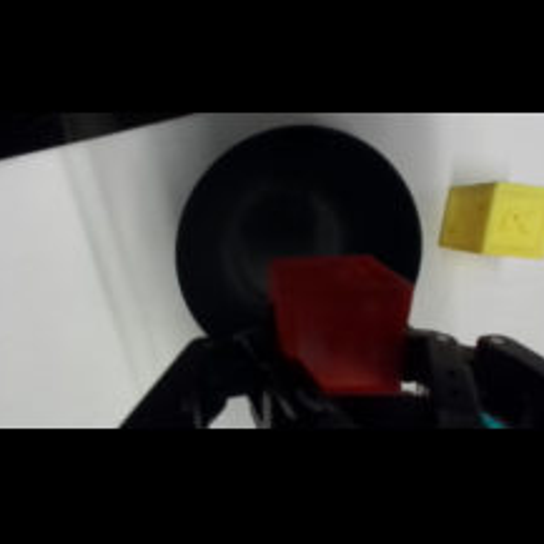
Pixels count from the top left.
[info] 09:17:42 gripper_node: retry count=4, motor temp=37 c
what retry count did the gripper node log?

it logged a retry count of 4.

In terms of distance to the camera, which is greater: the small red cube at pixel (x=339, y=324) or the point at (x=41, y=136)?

point at (x=41, y=136)

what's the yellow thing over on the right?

it's a yellow toy block with a raised design on its side.

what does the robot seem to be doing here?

putting a red block in a bowl

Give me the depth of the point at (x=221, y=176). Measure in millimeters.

223

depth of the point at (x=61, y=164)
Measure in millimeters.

249

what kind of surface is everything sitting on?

it's all on a plain white surface.

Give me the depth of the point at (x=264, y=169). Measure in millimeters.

249

